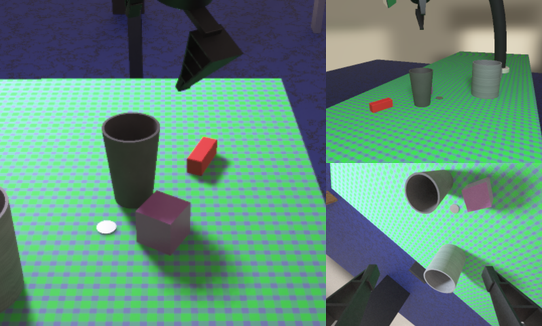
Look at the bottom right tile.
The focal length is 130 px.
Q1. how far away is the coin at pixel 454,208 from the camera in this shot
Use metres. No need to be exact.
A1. Approximately 0.31 metres.

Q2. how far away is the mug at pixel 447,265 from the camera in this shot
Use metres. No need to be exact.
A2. Approximately 0.32 metres.

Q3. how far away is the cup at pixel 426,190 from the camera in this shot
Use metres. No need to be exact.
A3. Approximately 0.27 metres.

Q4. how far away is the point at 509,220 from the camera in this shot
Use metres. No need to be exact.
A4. Approximately 0.27 metres.

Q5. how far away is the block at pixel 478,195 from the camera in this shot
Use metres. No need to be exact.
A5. Approximately 0.23 metres.

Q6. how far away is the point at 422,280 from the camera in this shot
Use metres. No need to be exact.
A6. Approximately 1.67 metres.

